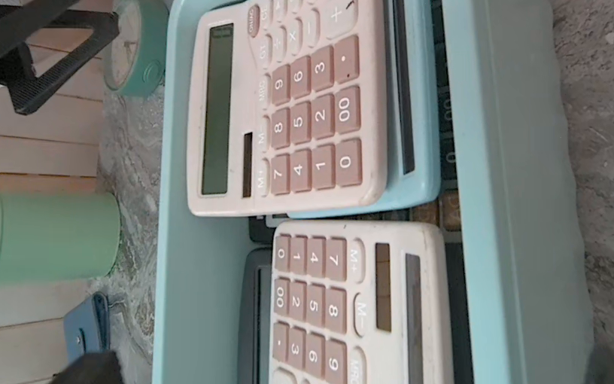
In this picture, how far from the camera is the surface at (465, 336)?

Estimated at 195mm.

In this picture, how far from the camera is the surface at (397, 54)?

Estimated at 208mm.

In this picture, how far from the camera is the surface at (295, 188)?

Estimated at 248mm.

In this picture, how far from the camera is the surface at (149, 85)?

Estimated at 650mm.

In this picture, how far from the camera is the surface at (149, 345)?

Estimated at 649mm.

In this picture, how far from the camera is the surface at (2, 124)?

Estimated at 777mm.

